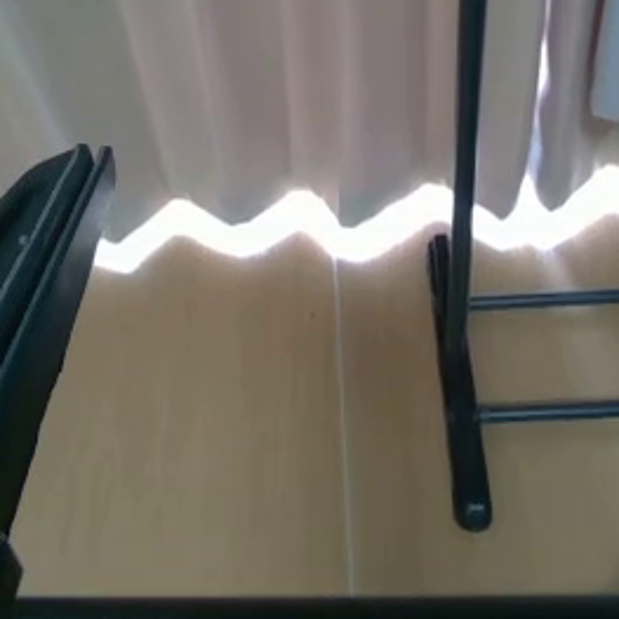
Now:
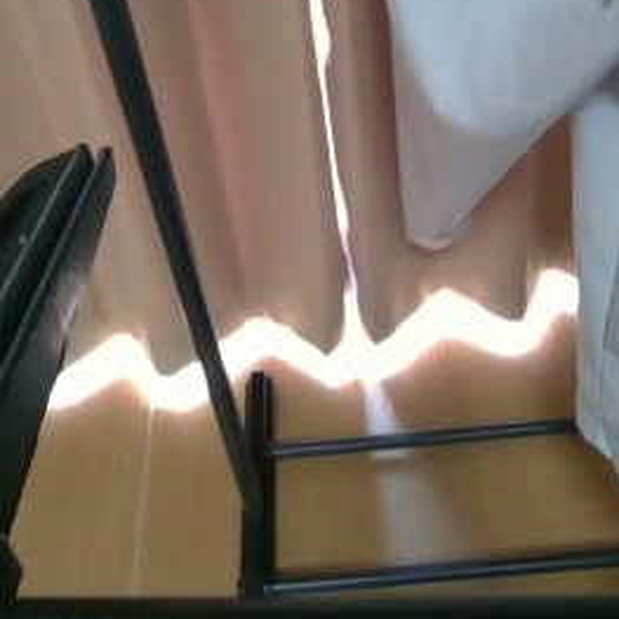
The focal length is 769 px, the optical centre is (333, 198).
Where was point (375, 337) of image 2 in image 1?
[549, 205]
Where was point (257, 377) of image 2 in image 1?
[436, 239]
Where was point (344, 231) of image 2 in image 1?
[540, 98]
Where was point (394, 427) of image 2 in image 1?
[572, 285]
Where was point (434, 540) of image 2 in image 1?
out of view
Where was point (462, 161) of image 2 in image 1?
out of view
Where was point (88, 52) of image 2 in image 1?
out of view
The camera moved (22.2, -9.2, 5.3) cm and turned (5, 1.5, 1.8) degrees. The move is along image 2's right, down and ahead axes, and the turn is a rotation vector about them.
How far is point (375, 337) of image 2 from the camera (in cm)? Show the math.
Same point in image 1: (549, 205)
Lens distortion: small
Without the rotation = (549, 205) rotated by (-5, -1.5, -1.8) degrees = (529, 266)
Disparity in x = 529 - 375 = 154 px
Pixels from centre = 529 - 333 = 196 px
Depth = (focal length * move right - pixels from centre * move ahead) / disparity = (769 * 22.2 - 196 * 5.3) / 154 = (17071.8 - 1038.8) / 154 = 16033 / 154 = 104.1 cm
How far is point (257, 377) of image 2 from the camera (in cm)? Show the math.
Same point in image 1: (436, 239)
Lens distortion: small
Without the rotation = (436, 239) rotated by (-5, -1.5, -1.8) degrees = (419, 304)
Disparity in x = 419 - 257 = 162 px
Pixels from centre = 419 - 333 = 86 px
Depth = (focal length * move right - pixels from centre * move ahead) / disparity = (769 * 22.2 - 86 * 5.3) / 162 = (17071.8 - 455.8) / 162 = 16616 / 162 = 102.6 cm
